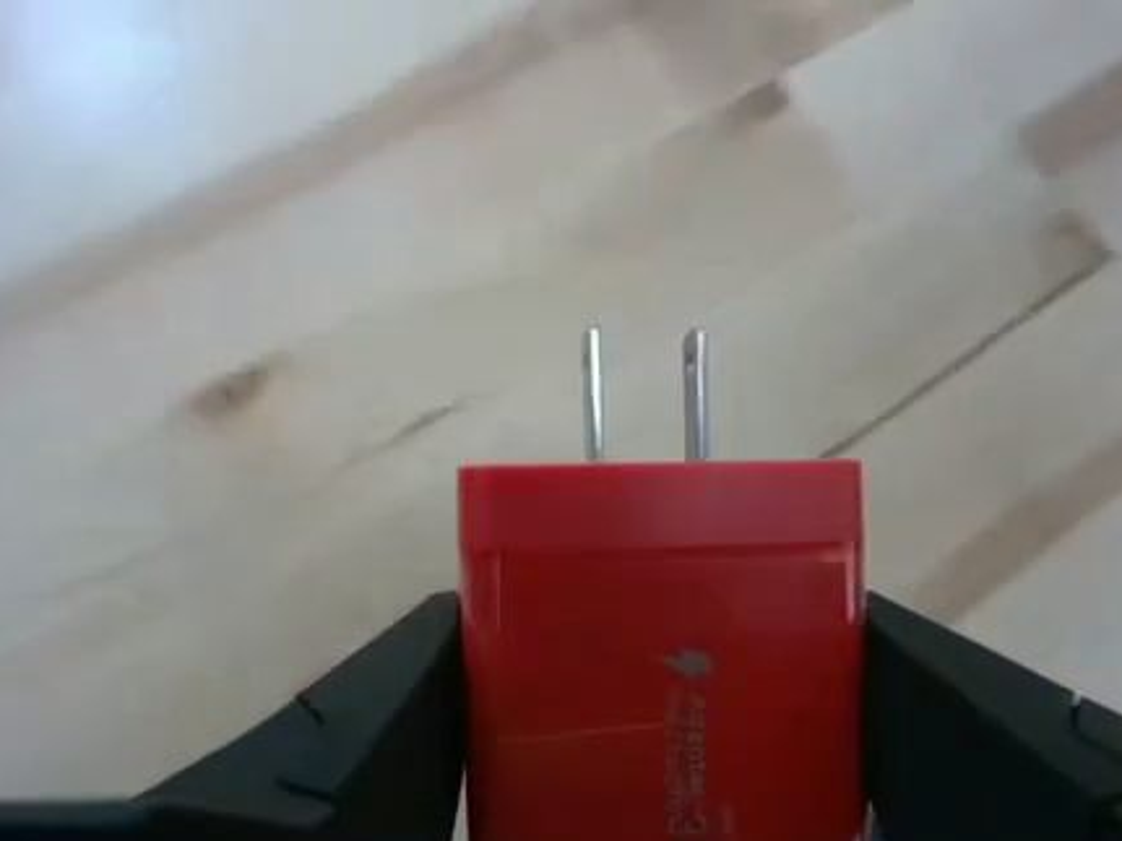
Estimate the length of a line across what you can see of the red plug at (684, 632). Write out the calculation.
Actual size ≈ 4.3 cm
Edge pixels: (464, 632), (860, 632)
Size in pixels = 860 - 464 = 396 px
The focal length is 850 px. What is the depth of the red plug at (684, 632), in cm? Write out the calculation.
Distance from the camera = focal length × actual size / size in pixels = 850 × 4.3 / 396 = 9.2 cm
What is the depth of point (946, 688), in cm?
7.9
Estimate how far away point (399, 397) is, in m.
0.181
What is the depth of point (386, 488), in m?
0.175
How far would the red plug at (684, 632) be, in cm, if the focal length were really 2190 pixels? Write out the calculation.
Distance from the camera = focal length × actual size / size in pixels = 2190 × 4.3 / 396 = 23.8 cm
